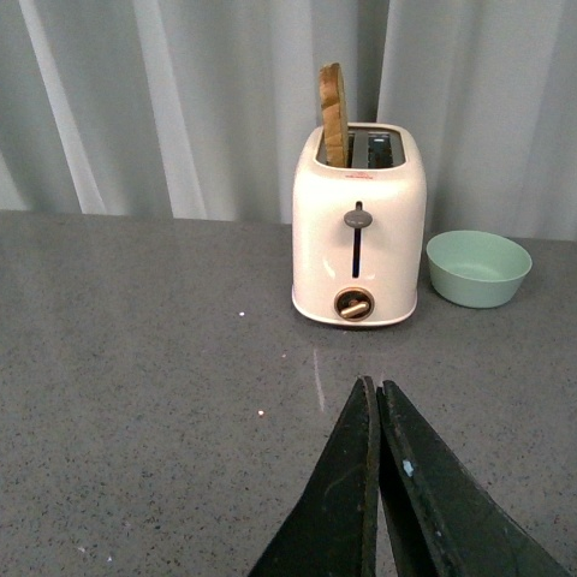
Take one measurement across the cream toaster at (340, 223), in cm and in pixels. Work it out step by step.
Real size: about 12.1 cm
Edges: (294, 221), (422, 227)
Size in pixels = sqrt((422 - 294)^2 + (227 - 221)^2) = 128 px
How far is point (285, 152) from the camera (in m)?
0.668
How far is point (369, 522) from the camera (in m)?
0.062
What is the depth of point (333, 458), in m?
0.073
